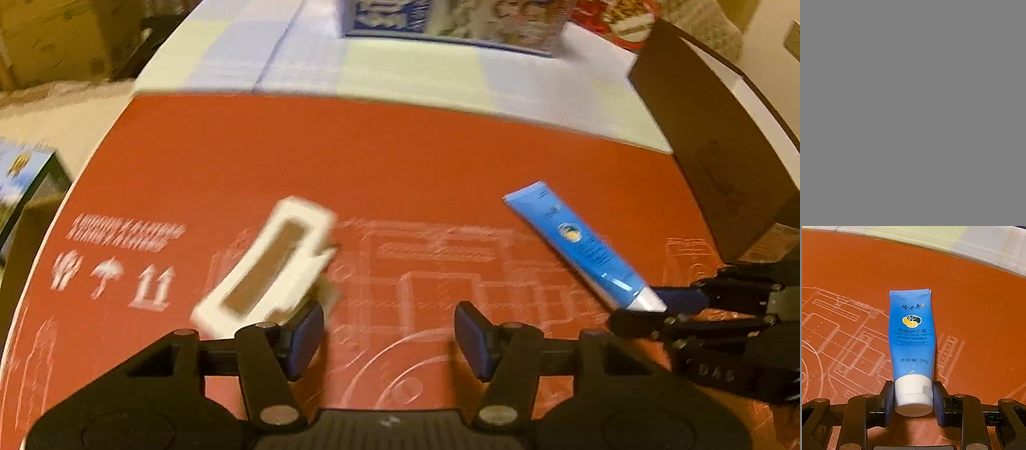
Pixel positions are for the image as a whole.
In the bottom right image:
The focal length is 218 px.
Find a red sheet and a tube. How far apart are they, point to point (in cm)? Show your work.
Red sheet: at (1000, 314), depth: about 21.3 cm
Tube: at (912, 331), depth: about 16.7 cm
Offset in the image plane: about 9.4 cm
Depth offset = 21.3 - 16.7 = 4.6 cm
Total distance = sqrt(offset in the image plane^2 + depth offset^2) = sqrt(9.4^2 + 4.6^2) = 10.5 cm
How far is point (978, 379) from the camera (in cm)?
17.3
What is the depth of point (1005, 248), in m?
0.28
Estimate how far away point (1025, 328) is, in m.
0.20
